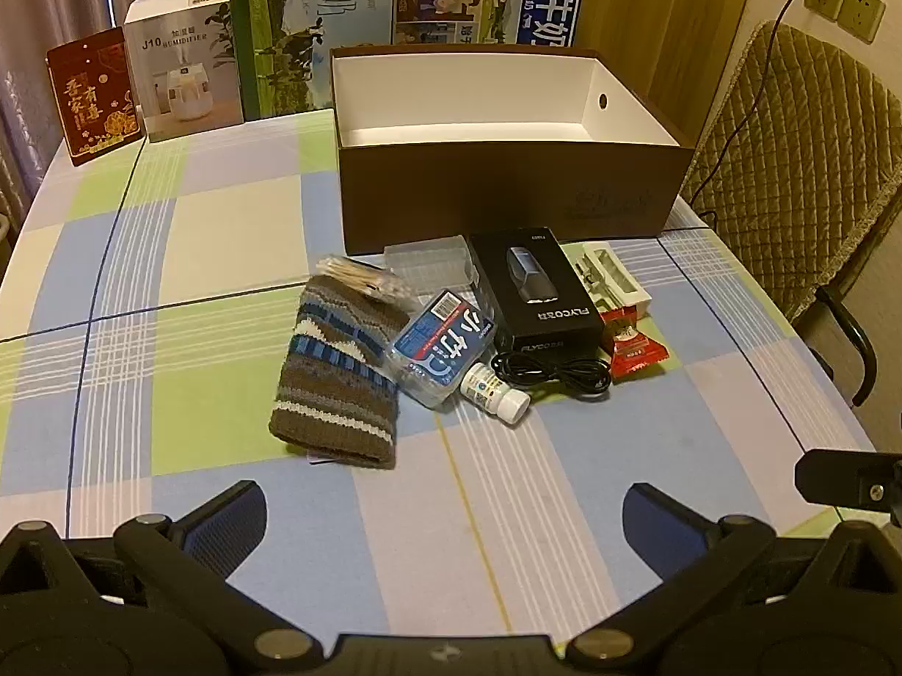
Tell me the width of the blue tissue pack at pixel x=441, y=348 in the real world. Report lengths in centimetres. 5.5
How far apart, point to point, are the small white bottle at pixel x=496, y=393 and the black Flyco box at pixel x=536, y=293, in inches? 3.7
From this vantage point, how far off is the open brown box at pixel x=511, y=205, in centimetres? 49.2
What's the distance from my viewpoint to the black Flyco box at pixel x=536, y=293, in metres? 0.431
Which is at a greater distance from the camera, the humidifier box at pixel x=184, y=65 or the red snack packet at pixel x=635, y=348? humidifier box
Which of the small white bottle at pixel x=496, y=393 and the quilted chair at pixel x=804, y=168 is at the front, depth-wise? small white bottle
